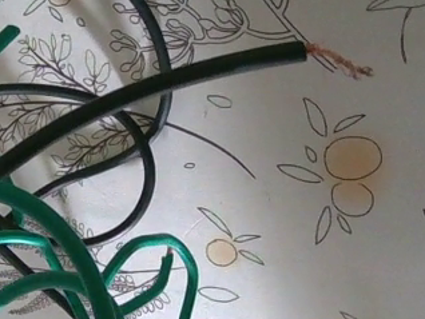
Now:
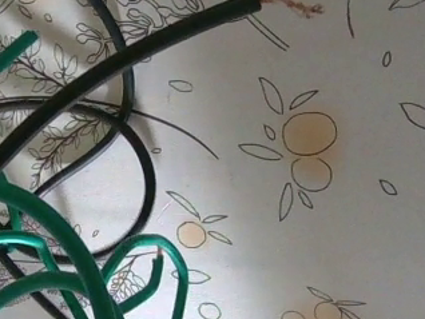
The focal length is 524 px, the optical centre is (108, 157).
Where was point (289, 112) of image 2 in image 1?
[333, 135]
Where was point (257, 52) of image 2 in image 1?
[303, 72]
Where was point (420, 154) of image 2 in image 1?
out of view
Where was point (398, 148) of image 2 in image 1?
out of view
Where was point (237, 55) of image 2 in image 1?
[281, 73]
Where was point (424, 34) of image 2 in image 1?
out of view
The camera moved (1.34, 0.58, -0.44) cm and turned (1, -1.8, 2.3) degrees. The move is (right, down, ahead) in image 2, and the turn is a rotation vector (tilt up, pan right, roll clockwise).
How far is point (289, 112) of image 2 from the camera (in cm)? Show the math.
Match in image 1: (333, 135)
Lens distortion: small
Without the rotation = (333, 135) rotated by (-1, 1.8, -2.3) degrees = (352, 134)
Disparity in x = 352 − 289 = 63 px
Pixels from centre = 352 − 108 = 244 px
Depth = (focal length × move right − pixels from centre × move ahead) / disparity = (524 × 1.34 − 244 × (-0.44)) / 63 = (702.16 − (-107.36)) / 63 = 809.52 / 63 = 12.8 cm
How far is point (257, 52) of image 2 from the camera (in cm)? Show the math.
Match in image 1: (303, 72)
Lens distortion: small
Without the rotation = (303, 72) rotated by (-1, 1.8, -2.3) degrees = (318, 72)
Disparity in x = 318 − 257 = 61 px
Pixels from centre = 318 − 108 = 210 px
Depth = (focal length × move right − pixels from centre × move ahead) / disparity = (524 × 1.34 − 210 × (-0.44)) / 61 = (702.16 − (-92.4)) / 61 = 794.56 / 61 = 13.0 cm
